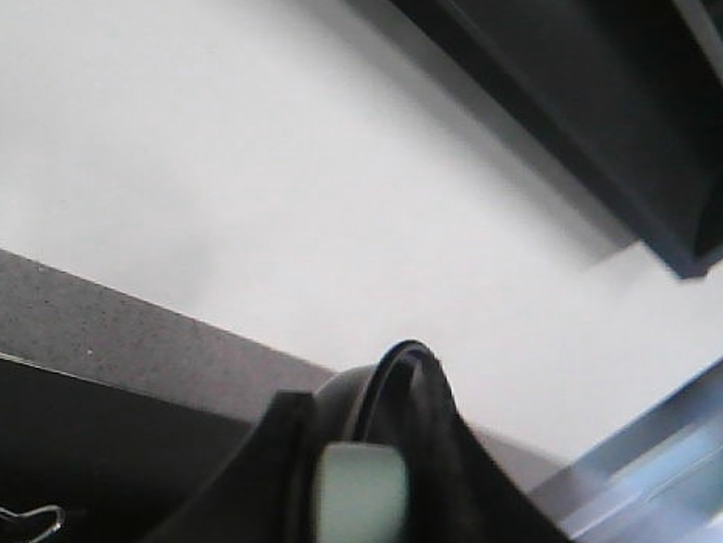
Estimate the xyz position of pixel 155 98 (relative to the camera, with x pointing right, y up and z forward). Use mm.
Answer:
(-130, 109, 485)

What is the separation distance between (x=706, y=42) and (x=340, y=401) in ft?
1.608

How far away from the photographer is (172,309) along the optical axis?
638mm

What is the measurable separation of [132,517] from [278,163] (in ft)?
0.845

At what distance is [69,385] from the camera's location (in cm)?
49.8

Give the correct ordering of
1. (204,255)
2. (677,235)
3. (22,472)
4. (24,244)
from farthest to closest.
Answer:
1. (677,235)
2. (204,255)
3. (24,244)
4. (22,472)

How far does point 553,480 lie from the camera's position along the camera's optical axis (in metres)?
1.068

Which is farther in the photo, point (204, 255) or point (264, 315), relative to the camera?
point (264, 315)

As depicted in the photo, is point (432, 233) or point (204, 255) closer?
point (204, 255)

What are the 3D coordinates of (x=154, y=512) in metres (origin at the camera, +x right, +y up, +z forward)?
(-0.130, -0.152, 0.480)

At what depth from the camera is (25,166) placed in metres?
0.493

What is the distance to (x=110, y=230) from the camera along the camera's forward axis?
55.4cm

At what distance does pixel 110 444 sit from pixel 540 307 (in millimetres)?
484

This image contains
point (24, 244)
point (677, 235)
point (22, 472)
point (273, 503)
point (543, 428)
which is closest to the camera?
point (273, 503)

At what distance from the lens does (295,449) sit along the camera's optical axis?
10.4 cm

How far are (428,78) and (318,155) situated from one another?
9.7cm

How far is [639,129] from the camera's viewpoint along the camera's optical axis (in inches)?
23.59

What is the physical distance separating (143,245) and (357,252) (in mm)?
179

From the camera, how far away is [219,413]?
60.0cm

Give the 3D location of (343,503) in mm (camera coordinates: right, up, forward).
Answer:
(-2, -29, 96)

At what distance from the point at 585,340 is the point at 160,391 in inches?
20.75

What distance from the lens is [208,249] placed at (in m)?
0.597

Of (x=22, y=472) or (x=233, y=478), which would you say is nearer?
(x=233, y=478)
